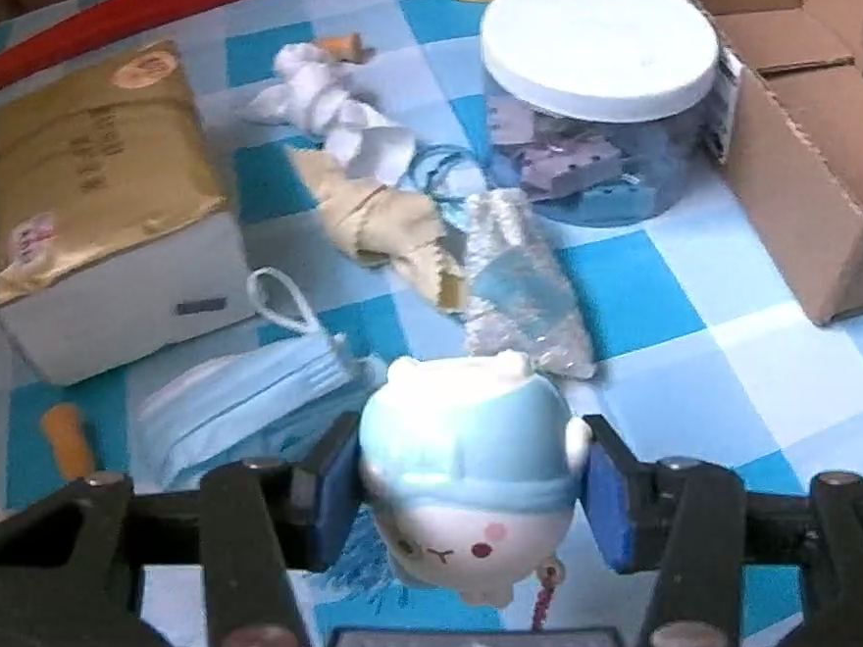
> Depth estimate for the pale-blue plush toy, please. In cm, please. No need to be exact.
12
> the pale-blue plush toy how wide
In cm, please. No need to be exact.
4
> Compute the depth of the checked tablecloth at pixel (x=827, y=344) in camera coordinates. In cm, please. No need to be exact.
26
